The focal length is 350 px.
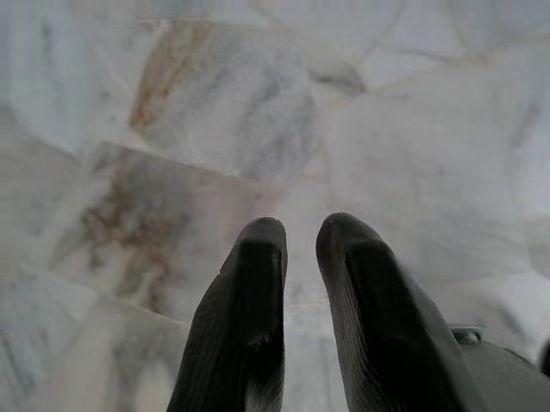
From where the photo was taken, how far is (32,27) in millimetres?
886

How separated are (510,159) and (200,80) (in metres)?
0.65

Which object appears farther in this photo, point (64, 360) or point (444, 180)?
point (64, 360)

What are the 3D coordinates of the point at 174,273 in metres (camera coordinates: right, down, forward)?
(-0.226, 0.146, 0.765)

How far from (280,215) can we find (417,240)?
0.26 meters

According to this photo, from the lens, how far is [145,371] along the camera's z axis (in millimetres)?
775

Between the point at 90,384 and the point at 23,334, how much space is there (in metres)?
0.21

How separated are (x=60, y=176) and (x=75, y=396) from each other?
0.52 m

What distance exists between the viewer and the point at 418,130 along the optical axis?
0.67 meters

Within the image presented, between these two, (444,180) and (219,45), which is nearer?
(444,180)

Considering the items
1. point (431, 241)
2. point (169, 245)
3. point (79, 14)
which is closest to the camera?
point (431, 241)

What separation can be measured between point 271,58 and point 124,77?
35.7 cm

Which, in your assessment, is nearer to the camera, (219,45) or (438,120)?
(438,120)

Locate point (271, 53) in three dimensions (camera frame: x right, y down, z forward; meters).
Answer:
(-0.014, -0.329, 0.752)

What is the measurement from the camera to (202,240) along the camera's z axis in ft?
2.46

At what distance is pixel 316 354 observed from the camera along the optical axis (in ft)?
2.20

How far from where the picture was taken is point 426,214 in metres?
0.66

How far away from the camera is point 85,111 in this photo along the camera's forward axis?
2.755ft

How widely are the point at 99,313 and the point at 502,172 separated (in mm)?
894

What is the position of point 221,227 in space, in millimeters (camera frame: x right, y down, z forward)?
(-118, 45, 736)

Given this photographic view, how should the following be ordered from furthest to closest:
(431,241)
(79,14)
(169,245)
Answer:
(79,14) → (169,245) → (431,241)

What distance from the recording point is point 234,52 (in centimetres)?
77.3

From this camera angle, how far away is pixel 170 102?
2.610 ft
